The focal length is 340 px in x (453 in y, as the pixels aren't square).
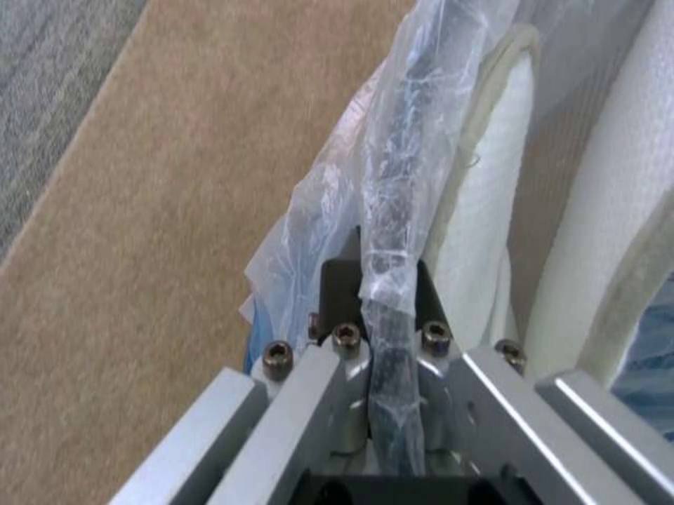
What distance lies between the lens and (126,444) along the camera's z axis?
0.323m

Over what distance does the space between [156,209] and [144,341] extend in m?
0.113

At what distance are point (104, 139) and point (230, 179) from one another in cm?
15.1

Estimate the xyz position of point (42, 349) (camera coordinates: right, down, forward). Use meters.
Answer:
(-0.290, 0.069, 0.333)

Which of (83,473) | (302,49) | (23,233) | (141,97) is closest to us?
(83,473)

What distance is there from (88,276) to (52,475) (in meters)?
0.142

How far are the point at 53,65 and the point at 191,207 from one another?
22.9 centimetres

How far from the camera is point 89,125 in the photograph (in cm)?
40.4

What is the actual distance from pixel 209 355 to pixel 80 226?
0.180 metres

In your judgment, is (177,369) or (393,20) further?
(393,20)

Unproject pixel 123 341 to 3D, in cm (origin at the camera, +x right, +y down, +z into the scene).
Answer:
(-21.8, 6.6, 34.7)

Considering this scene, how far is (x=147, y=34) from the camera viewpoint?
0.452 m

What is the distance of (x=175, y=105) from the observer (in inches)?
16.92

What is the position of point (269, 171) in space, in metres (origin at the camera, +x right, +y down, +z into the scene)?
(-0.085, -0.079, 0.425)

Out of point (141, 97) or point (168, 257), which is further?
point (141, 97)

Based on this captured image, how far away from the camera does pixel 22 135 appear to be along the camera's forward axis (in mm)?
391

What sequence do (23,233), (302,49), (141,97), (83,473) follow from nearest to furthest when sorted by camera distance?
(83,473) → (23,233) → (141,97) → (302,49)

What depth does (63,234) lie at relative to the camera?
36.6 centimetres

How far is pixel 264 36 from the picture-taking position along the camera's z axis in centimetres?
48.2

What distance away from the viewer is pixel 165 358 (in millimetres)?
349

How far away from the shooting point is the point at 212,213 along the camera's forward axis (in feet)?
1.309

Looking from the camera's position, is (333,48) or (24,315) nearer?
(24,315)

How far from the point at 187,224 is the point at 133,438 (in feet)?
0.565
